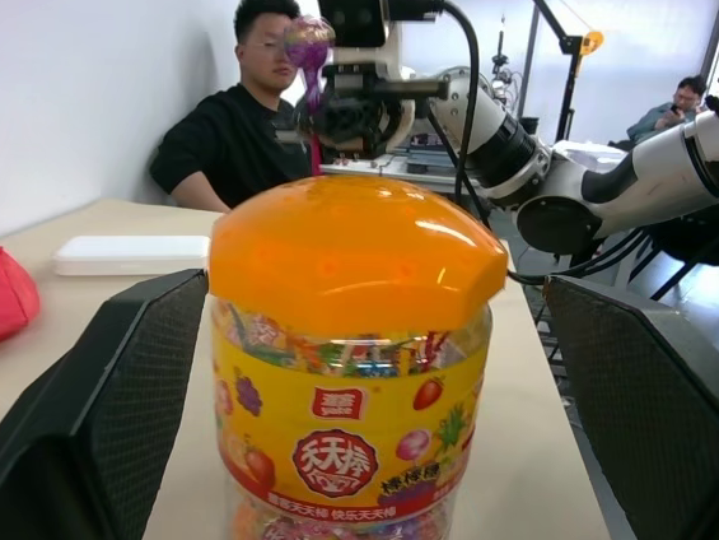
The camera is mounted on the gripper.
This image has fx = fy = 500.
Prompt: Along the viewing direction, how far away is the spot at pixel [318, 371], in m? Leave out the unit.
Response: 0.187

Prompt: What is the direct line distance between the spot at pixel [122, 506] and the spot at pixel [87, 508], in m? Leave out the unit.
Response: 0.005

Prompt: What's the difference between how far the spot at pixel [383, 327] is and how far the spot at pixel [122, 303] is from the camera, in m? Leave out the unit.
Response: 0.108

Prompt: At what distance from the camera does the spot at pixel [622, 238] appear, in m? Leave out the unit.
Response: 0.451

Prompt: If I'm looking through this camera, how far away is the spot at pixel [87, 508], in m? Leave out the unit.
Response: 0.060

